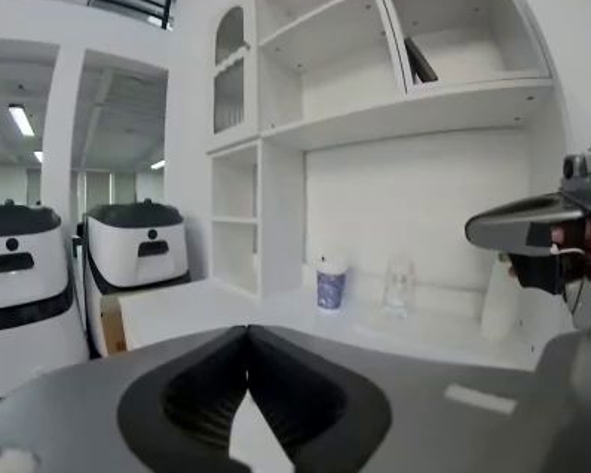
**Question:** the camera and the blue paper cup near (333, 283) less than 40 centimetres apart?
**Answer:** No

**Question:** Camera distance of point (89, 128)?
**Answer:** 236.4 centimetres

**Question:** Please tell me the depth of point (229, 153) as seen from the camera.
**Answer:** 74.2 centimetres

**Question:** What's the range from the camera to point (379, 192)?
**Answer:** 69.7 centimetres

